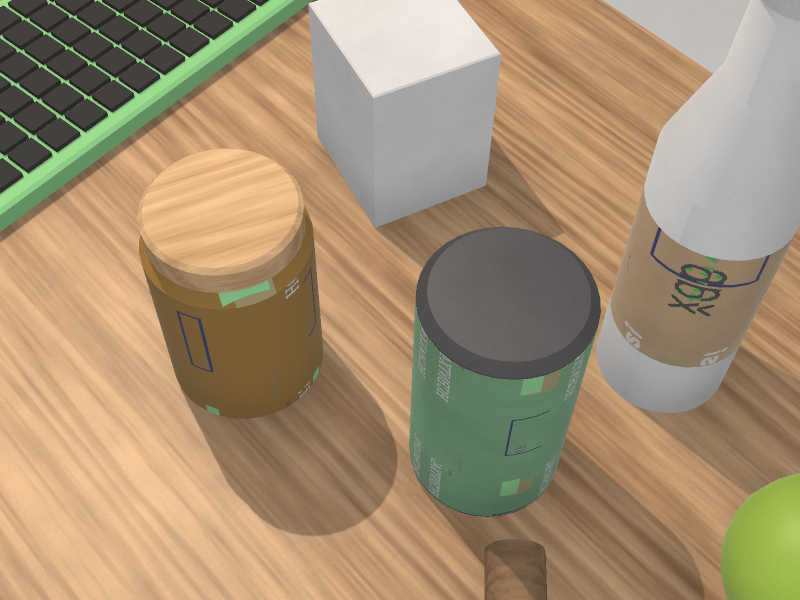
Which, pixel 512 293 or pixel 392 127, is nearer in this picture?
pixel 512 293

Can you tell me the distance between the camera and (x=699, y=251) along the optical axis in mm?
398

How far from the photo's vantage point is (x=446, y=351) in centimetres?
36.8

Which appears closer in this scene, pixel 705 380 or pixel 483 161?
pixel 705 380

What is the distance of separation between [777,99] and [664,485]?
190 mm

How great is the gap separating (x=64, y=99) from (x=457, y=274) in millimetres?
298

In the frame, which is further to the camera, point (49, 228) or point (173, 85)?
point (173, 85)

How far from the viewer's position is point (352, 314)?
520mm

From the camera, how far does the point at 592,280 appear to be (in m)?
0.386

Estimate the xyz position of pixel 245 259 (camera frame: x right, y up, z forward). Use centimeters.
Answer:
(-5.7, 1.5, 39.8)

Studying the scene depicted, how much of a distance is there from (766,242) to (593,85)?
0.811 ft

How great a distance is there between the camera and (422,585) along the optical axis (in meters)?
0.443

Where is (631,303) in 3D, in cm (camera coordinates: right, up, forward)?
(9.7, -0.1, 44.9)

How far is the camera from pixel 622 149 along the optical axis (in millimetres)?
586

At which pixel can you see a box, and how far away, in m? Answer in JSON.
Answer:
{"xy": [403, 100], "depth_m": 0.487}

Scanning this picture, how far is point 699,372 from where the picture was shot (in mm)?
463

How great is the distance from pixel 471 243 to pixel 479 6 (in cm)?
30.6

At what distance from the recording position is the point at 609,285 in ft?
1.747
